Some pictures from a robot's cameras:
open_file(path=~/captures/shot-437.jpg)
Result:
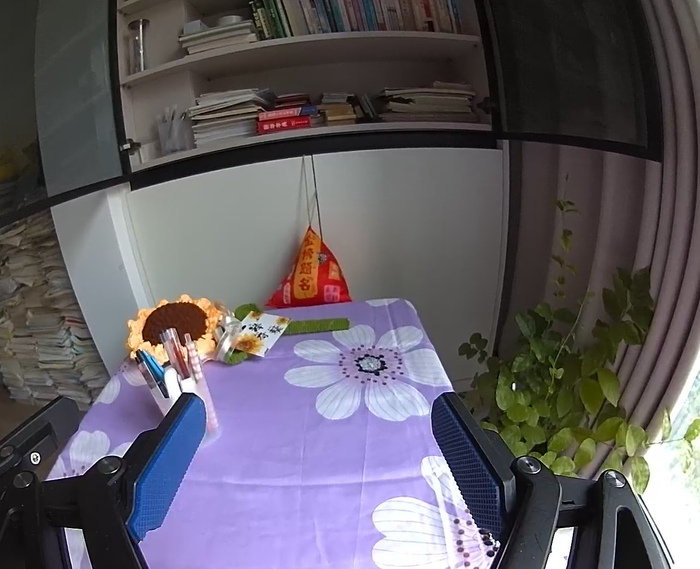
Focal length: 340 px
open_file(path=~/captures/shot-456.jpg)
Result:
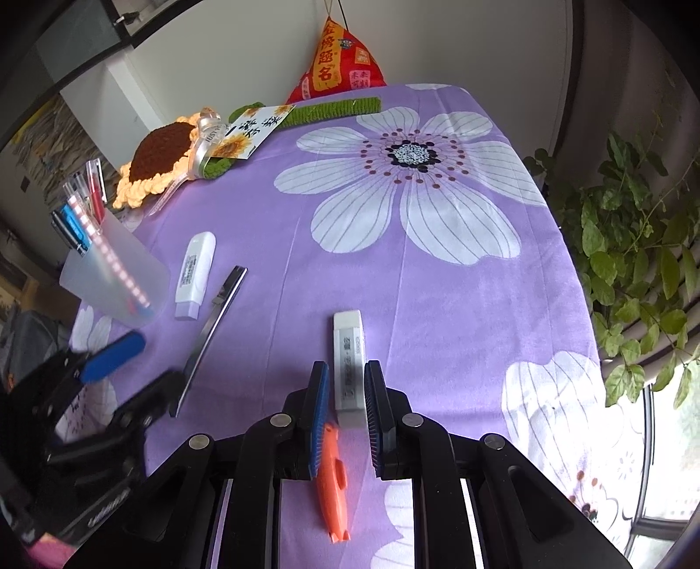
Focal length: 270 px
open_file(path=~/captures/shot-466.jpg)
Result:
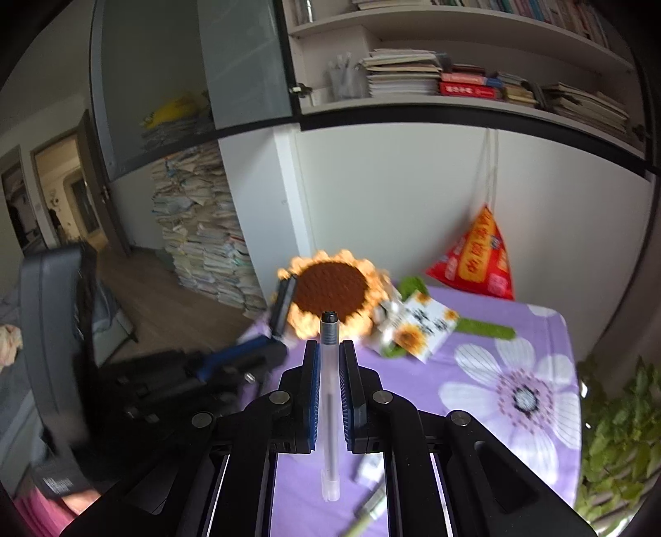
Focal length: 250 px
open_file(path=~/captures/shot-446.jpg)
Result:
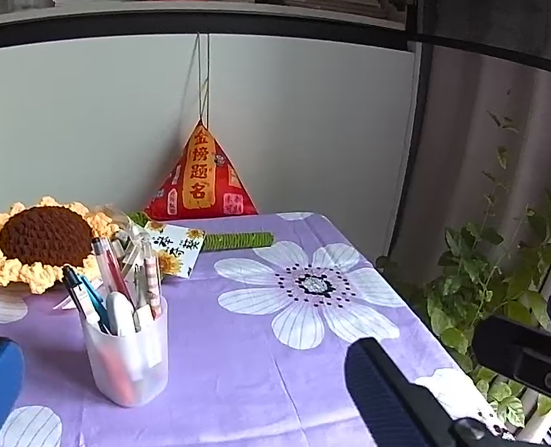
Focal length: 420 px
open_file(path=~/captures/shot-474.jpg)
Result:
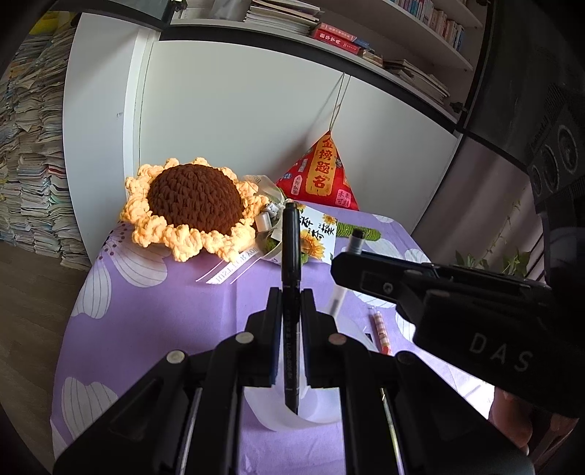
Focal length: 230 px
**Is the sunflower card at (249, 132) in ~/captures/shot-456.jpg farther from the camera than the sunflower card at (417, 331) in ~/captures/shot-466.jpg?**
No.

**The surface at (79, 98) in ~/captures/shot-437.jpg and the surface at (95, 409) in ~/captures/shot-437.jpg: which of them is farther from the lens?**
The surface at (79, 98) in ~/captures/shot-437.jpg.

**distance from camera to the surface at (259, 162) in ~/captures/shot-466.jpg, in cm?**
64 centimeters.

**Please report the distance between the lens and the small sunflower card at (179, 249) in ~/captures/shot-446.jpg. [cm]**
55 centimeters.

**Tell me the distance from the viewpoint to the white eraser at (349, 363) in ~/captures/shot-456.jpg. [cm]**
14 centimeters.

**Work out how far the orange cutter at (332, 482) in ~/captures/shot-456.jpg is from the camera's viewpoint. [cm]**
11 centimeters.

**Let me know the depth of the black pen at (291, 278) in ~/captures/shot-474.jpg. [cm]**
12 centimeters.

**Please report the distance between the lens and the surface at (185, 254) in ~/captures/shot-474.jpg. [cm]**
21 centimeters.

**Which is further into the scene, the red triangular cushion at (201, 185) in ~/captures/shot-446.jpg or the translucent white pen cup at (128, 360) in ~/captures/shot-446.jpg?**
The red triangular cushion.

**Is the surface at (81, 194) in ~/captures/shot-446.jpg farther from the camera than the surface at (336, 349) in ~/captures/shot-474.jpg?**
Yes.

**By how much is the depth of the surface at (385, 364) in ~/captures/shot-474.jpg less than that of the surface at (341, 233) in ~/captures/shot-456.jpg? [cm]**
13 centimeters.

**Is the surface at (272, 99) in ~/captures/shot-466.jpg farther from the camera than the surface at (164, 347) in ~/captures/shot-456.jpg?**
Yes.

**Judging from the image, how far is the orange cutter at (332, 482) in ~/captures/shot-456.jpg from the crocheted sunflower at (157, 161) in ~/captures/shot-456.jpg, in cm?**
41 centimeters.

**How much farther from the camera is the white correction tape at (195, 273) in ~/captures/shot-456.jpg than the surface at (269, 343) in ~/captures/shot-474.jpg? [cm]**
11 centimeters.

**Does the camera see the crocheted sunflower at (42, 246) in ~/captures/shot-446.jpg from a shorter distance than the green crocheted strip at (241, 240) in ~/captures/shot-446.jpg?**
Yes.

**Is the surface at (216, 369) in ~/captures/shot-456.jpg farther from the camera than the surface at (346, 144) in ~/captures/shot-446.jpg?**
No.

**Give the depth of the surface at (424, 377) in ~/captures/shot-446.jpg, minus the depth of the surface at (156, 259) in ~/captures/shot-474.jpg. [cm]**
18 centimeters.

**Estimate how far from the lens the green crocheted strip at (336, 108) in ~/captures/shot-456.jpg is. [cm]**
27 centimeters.

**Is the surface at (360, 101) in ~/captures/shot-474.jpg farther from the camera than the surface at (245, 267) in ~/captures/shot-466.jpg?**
No.

